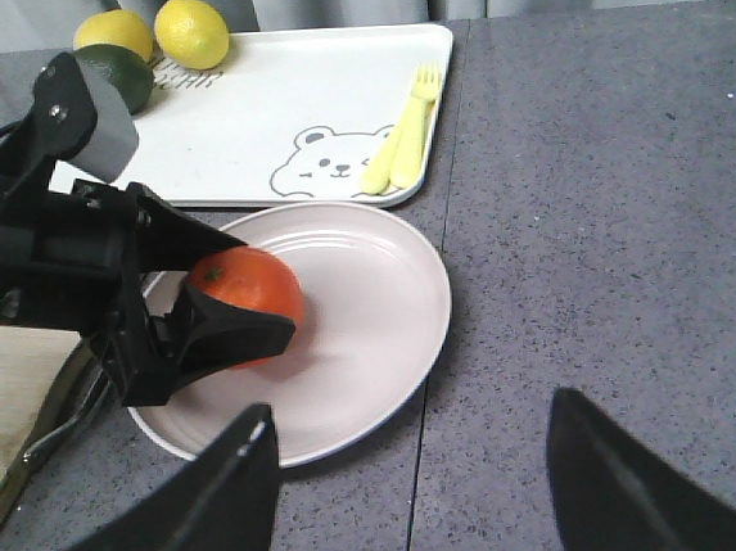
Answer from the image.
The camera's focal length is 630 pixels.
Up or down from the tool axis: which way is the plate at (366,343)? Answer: Down
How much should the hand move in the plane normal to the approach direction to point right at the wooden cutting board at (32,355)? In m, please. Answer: Left: 0.238 metres and down: 0.118 metres
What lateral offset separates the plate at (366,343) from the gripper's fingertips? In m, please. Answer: Left: 0.029 metres
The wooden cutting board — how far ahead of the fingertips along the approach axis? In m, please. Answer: 0.254 metres
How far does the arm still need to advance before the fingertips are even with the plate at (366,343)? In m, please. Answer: 0.245 metres
